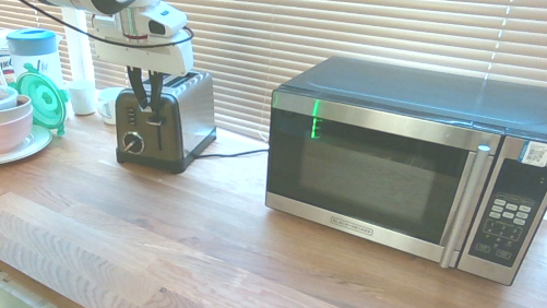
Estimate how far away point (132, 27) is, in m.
0.744
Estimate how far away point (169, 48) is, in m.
0.770
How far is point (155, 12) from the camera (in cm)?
73.7
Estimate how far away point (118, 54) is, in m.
0.823
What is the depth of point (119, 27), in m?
0.757
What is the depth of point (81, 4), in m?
0.650
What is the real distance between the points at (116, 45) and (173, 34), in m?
0.141
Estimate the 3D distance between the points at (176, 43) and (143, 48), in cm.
7.9
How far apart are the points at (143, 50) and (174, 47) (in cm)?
7.1
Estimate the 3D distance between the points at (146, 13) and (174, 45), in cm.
6.7
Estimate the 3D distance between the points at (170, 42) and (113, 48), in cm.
14.0
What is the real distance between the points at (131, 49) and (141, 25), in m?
0.076
